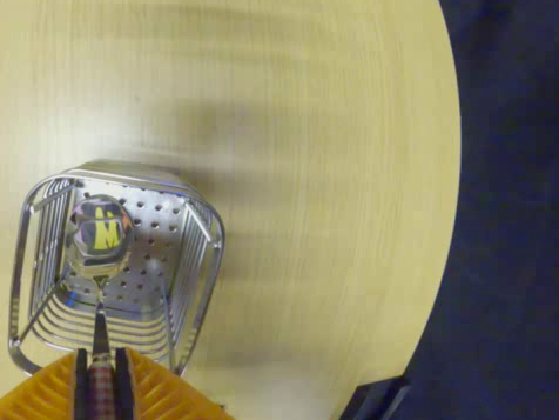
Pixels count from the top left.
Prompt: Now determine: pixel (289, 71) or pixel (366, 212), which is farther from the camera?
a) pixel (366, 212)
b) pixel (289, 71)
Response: a) pixel (366, 212)

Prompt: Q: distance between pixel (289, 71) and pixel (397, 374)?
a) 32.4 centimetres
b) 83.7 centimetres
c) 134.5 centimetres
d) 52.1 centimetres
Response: a) 32.4 centimetres

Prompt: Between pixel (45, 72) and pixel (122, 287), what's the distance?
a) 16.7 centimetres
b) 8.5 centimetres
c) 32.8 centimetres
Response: a) 16.7 centimetres

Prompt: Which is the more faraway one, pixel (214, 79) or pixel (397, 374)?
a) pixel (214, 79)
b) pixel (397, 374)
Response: b) pixel (397, 374)

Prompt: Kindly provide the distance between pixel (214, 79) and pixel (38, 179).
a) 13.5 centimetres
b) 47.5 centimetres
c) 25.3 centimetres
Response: a) 13.5 centimetres

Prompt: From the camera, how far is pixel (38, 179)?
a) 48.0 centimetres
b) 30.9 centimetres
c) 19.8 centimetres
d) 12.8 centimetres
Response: c) 19.8 centimetres

